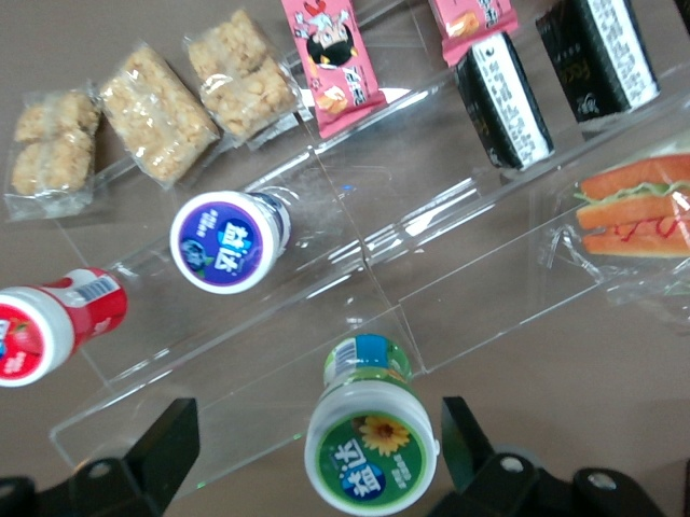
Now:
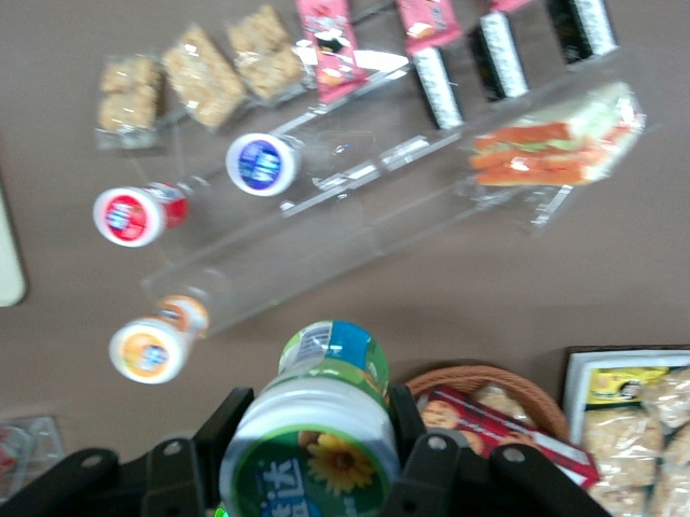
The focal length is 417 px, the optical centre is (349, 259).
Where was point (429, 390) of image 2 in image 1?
out of view
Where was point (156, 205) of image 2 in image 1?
[59, 314]
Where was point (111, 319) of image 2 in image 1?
[46, 448]
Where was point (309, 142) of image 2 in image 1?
[306, 196]
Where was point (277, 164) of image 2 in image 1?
[249, 240]
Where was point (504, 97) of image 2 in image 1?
[621, 109]
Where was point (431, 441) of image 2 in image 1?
on the gripper
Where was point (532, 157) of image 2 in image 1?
out of view
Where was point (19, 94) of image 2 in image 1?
out of view
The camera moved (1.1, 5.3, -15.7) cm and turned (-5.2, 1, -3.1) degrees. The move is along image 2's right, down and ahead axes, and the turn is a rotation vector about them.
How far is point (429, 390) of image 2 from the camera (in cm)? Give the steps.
In image 1: out of view, so can't triangulate
Depth by eye ≈ 56.6 cm
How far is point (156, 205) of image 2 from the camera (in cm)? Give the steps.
In image 1: (59, 314)
Lens distortion: small
With the camera's turn undone = (59, 314) rotated by (5.2, -1, 3.1) degrees = (48, 260)
Parallax in x = 48 - 156 = -108 px
Pixels from centre = 48 - 349 = -301 px
Depth = (focal length · move right - pixels from centre · move ahead) / parallax = (417 · 1.1 - (-301) · (-15.7)) / (-108) = (458.7 - 4725.7) / (-108) = -4267 / (-108) = 39.5 cm
